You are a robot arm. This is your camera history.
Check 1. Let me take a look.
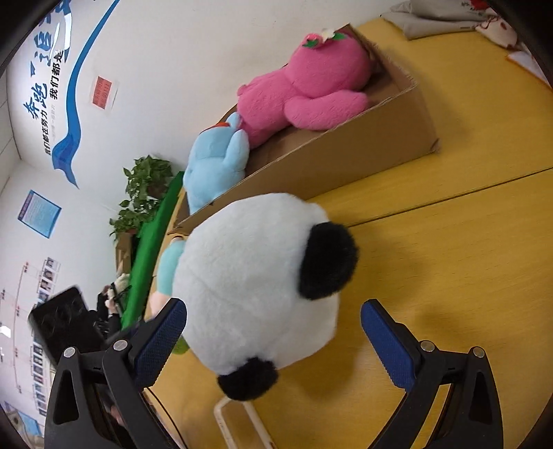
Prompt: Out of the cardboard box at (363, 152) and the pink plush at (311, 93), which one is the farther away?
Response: The pink plush.

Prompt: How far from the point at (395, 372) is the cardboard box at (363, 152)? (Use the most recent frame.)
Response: About 16.3 centimeters.

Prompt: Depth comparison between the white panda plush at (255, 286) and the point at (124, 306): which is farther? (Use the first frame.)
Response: The point at (124, 306).

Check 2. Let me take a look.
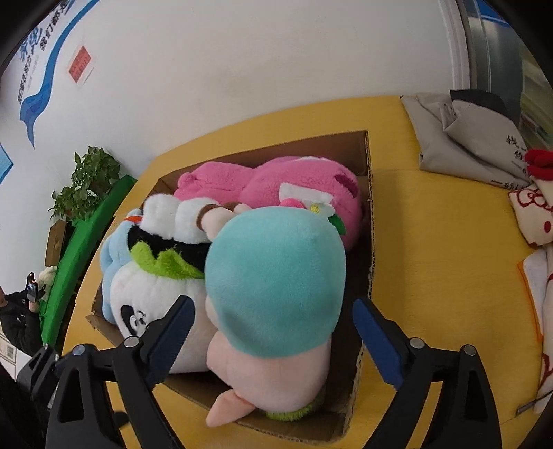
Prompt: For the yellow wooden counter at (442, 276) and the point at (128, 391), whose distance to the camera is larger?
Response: The yellow wooden counter at (442, 276).

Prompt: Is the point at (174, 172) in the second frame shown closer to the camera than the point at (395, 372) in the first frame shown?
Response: Nope.

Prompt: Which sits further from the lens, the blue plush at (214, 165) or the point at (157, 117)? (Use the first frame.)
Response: The point at (157, 117).

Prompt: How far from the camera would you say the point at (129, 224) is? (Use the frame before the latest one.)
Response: About 181.6 centimeters.

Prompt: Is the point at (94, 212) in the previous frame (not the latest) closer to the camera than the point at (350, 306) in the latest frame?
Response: Nope.

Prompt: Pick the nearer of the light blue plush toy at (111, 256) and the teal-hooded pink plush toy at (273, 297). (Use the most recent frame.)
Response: The teal-hooded pink plush toy.

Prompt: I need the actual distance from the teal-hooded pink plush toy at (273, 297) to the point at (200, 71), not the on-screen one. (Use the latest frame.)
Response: About 78.0 centimeters.

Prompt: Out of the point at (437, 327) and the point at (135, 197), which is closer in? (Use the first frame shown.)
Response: The point at (437, 327).

